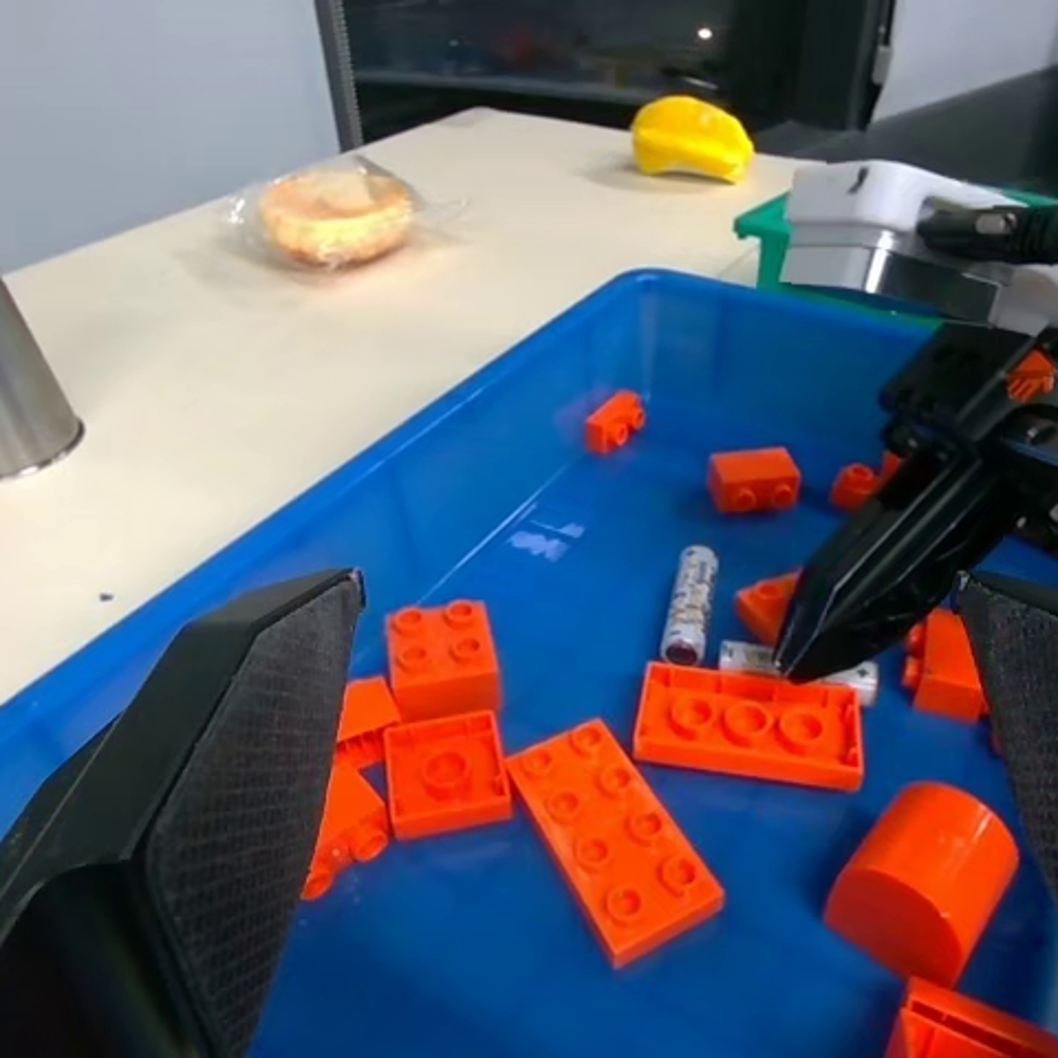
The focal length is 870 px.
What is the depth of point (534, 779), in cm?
22.6
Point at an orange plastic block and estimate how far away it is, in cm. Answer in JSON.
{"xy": [640, 882], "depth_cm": 20.3}
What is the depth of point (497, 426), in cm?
30.4
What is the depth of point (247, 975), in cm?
6.7
